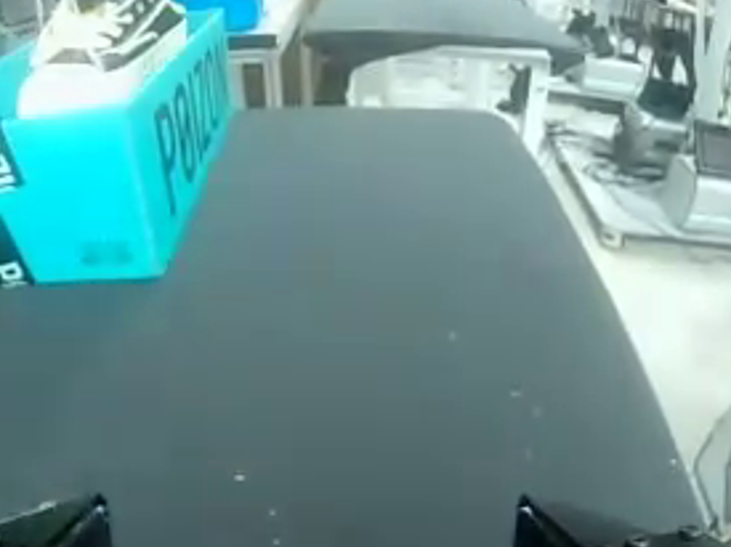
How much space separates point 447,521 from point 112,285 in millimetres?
318

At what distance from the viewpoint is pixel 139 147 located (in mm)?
382

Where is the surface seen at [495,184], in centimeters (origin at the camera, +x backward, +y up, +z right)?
(-59.2, 9.5, 14.1)

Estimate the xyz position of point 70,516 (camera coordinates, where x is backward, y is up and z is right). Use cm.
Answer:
(-8.1, -4.2, -5.0)

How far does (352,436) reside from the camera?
32.8cm

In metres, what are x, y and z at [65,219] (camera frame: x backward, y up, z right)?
(-0.391, 0.044, -0.231)

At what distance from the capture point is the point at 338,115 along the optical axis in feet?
2.367

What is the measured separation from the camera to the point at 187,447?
1.029 ft

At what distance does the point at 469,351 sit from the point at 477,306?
51 mm

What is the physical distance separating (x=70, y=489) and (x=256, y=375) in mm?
142

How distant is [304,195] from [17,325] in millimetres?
296

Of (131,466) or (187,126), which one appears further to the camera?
(187,126)

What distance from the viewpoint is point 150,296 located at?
1.380ft

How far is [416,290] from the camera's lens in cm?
43.8

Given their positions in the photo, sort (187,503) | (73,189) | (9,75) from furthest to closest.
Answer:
(9,75) > (73,189) > (187,503)

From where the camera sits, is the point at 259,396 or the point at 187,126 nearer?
the point at 259,396

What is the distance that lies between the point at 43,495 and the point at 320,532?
165 millimetres

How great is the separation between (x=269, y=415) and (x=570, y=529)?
0.272 metres

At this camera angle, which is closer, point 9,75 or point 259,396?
point 259,396

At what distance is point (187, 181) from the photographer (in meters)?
0.509

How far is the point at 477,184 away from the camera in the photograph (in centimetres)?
58.6

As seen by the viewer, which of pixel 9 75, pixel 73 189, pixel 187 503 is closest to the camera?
pixel 187 503

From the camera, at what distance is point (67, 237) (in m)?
0.401
